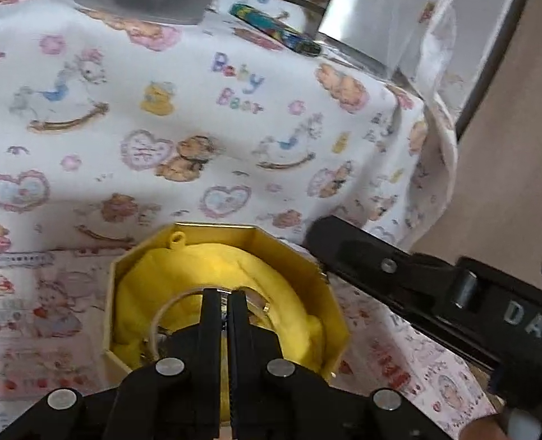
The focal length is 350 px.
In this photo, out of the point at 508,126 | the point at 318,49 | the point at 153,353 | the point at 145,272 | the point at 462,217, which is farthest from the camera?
the point at 462,217

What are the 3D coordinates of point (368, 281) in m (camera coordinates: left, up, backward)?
(-0.039, -0.024, -0.131)

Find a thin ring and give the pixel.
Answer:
[170,302]

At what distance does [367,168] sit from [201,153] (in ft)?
0.460

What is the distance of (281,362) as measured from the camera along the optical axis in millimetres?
82

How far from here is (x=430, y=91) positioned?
9.86 inches

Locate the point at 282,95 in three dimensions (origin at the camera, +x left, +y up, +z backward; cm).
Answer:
(-0.8, 6.7, -17.9)

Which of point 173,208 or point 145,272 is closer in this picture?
point 145,272

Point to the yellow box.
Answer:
[325,293]

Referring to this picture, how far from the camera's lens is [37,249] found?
17.6 centimetres

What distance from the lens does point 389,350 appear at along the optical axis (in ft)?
0.836

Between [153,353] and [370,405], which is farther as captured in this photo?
[153,353]

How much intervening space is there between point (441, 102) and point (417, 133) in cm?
6.5

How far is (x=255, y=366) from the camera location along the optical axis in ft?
0.273

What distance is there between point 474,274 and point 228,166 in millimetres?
153

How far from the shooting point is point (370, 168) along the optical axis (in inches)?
10.44

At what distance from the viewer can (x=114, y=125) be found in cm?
15.2

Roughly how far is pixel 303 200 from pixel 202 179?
3.30 inches

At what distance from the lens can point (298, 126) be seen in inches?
7.81
